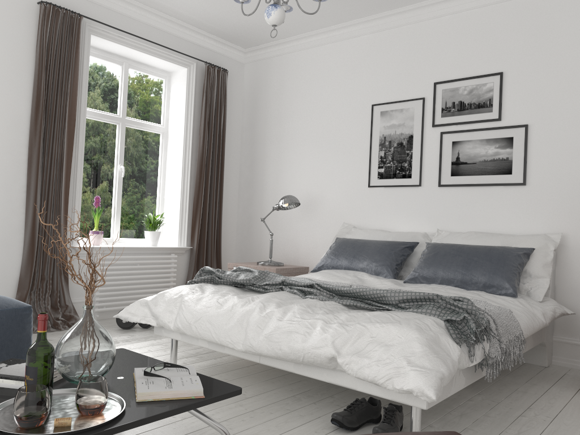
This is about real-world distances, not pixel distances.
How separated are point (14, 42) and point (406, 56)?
11.1 ft

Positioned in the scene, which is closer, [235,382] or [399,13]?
[235,382]

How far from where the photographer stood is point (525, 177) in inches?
157

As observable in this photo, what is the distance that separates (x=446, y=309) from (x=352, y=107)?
10.1 ft

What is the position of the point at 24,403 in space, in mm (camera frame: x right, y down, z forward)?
(-751, 525, 1418)

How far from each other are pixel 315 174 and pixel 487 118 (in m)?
1.81

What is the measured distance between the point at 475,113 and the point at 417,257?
1323mm

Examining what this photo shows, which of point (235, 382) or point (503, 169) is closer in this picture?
point (235, 382)

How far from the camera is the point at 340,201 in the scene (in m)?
5.10

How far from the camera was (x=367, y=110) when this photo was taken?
494cm

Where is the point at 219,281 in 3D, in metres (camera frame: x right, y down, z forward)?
(-0.48, 0.43, 3.39)

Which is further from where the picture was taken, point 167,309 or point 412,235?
point 412,235

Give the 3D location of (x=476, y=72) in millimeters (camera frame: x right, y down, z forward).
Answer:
(1590, -1233, 4280)

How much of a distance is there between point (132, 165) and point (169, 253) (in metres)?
1.02

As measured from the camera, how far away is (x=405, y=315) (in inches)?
94.3

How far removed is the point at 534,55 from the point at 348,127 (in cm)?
178

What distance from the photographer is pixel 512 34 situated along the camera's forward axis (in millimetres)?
4108

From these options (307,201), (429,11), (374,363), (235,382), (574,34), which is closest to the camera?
(374,363)

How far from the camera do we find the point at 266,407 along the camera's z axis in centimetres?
258

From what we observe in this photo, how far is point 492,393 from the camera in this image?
300 cm

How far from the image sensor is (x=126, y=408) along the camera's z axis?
64.2 inches

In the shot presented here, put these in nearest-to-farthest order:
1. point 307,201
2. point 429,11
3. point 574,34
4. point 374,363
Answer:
point 374,363, point 574,34, point 429,11, point 307,201

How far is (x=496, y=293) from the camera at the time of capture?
11.2 feet
